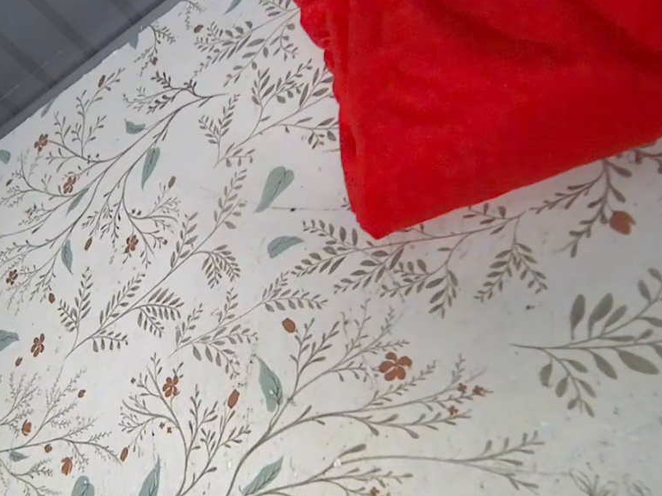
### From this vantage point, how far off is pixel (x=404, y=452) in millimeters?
273 mm

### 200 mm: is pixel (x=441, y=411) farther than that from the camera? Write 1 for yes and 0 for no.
1

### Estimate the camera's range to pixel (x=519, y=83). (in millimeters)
276 mm

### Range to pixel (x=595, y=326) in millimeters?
267 mm

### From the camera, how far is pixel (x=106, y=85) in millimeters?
489 mm

